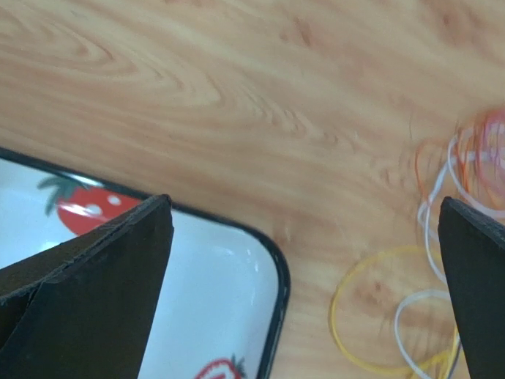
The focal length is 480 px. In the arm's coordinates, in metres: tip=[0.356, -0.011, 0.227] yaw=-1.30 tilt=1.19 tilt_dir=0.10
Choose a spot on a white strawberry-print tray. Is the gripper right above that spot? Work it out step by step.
White strawberry-print tray: at (9, 208)
Going straight down, the gripper lands at: (192, 251)
Error right in the image ≈ -0.115 m
Error up in the image ≈ 0.022 m
Image right, in the arm's axes = (cos(yaw), sin(yaw)) = (cos(-1.30), sin(-1.30)) = (0.267, -0.964)
Image up, in the arm's axes = (-sin(yaw), cos(yaw)) = (0.964, 0.267)
Move = error right · image right + error up · image up = -0.115 · (0.267, -0.964) + 0.022 · (0.964, 0.267) = (-0.009, 0.117) m
Goal = tip + move = (0.356, -0.011) + (-0.009, 0.117) = (0.347, 0.106) m
Length of the move = √((-0.009)² + 0.117²) = 0.117 m
Lined up (within 0.02 m)? 0.117 ≥ 0.02, so no
